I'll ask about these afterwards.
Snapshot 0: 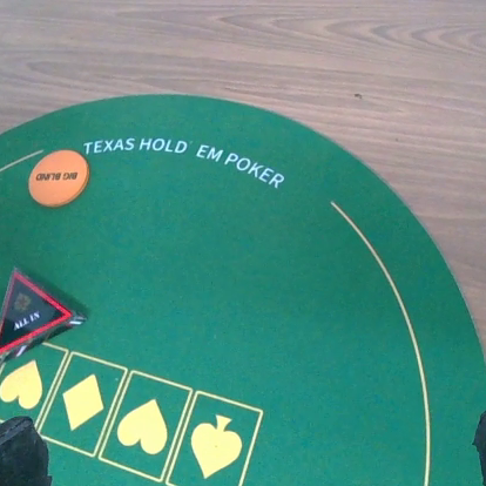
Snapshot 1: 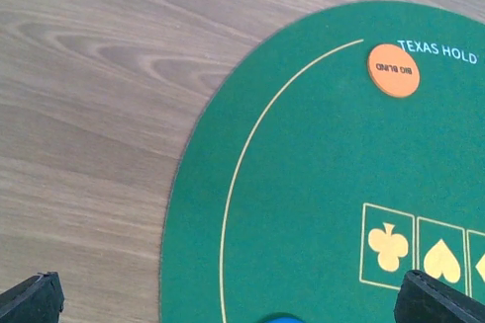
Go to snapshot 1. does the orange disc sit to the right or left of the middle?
right
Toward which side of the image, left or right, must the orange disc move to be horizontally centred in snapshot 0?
right
